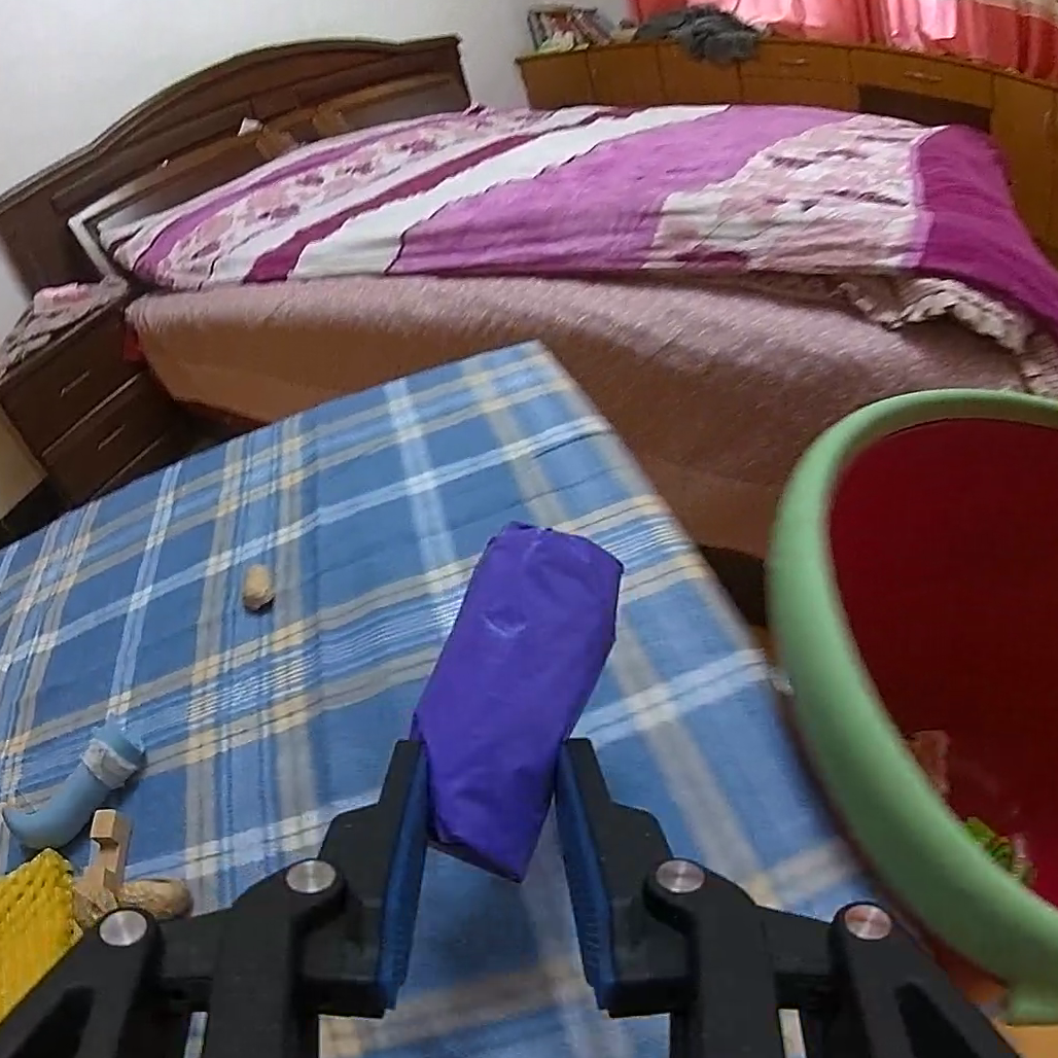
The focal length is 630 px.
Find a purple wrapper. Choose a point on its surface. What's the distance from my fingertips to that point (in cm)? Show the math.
Where the fingertips would meet: pixel (494, 773), depth ≈ 12.9 cm
Purple wrapper: pixel (518, 689), depth ≈ 12.1 cm
Ahead = object depth - fingertip depth = 12.1 - 12.9 = -0.8 cm
Right of the fingertips ≈ 0.4 cm
Down from the fingertips ≈ -1.9 cm
Total distance = √(ahead² + right² + down²) = √((-0.8)² + 0.4² + (-1.9)²) = 2.1 cm
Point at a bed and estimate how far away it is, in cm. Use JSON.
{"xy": [589, 224], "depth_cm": 66.0}
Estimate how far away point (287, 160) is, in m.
1.632
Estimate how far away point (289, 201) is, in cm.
143.4
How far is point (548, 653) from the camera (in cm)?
12.5
